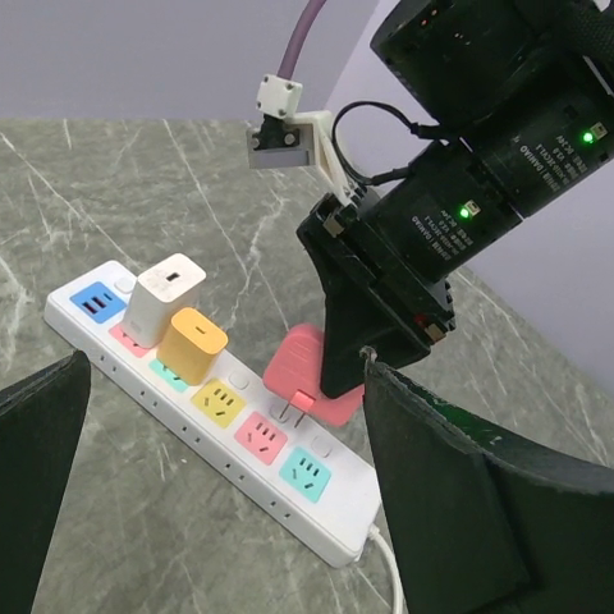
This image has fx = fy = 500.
Operator: If this photo were rotated 180 degrees, would the white adapter located at 164,298 end up left of centre?
Robot: no
Operator: If this image were projected onto a thin translucent screen, which side of the pink socket would the white adapter located at 164,298 seem to be on, left or right, to someone standing behind the screen?
Robot: right
Operator: If objects were handed over in order from the top of the image to the bottom, which of the orange adapter located at 192,343 or the pink socket would be handed over last?
Robot: the pink socket
Operator: Which of the pink socket or the white adapter located at 164,298 sits with a smaller gap to the image's lower border?
Robot: the pink socket
